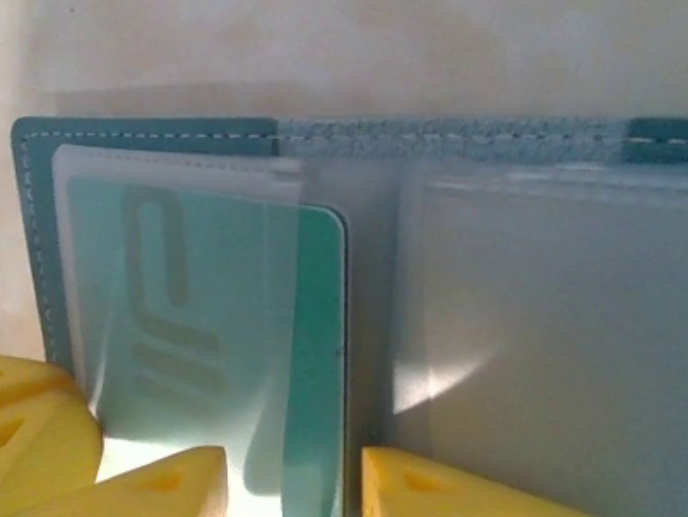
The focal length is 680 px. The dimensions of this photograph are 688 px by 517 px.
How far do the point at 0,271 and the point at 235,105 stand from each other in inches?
2.82

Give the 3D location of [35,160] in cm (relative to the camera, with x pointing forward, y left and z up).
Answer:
(11.6, 5.6, 1.8)

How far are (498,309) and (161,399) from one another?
5.7cm

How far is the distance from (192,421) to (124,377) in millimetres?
15

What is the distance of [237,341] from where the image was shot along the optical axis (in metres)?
0.101

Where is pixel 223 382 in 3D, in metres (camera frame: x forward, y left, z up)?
(0.104, 0.019, -0.019)

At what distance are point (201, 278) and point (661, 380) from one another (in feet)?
0.204

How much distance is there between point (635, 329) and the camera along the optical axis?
80mm

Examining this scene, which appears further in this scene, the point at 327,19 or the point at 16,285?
the point at 16,285

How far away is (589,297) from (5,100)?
0.110m

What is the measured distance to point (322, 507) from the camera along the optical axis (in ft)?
0.329

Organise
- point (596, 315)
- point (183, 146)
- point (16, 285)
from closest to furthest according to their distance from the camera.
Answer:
point (596, 315), point (183, 146), point (16, 285)

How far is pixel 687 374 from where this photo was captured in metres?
0.078

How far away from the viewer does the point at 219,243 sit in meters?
0.098

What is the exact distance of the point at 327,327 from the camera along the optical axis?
93mm

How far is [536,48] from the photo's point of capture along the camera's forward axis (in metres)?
0.079

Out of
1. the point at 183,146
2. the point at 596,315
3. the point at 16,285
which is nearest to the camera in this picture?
the point at 596,315

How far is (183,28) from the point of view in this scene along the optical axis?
10.2 centimetres

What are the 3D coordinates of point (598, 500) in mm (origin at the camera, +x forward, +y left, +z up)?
(86, -31, -30)

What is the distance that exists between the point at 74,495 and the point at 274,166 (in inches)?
1.94

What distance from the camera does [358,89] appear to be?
0.298 ft

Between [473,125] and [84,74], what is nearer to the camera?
[473,125]

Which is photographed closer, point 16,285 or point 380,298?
point 380,298
